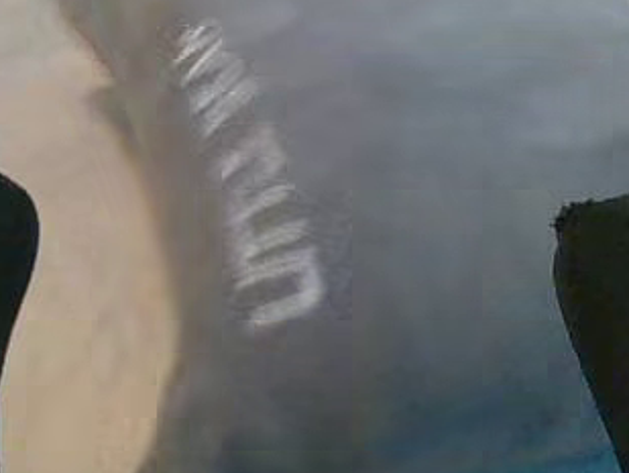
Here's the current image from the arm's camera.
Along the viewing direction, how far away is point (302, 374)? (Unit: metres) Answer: 0.244 metres
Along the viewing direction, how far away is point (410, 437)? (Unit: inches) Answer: 10.1 inches
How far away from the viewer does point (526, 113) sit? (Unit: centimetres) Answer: 28.5 centimetres
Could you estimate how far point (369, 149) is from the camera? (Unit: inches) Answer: 10.8 inches
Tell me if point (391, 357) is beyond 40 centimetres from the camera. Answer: no
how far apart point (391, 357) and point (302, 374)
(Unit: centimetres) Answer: 2.6 centimetres
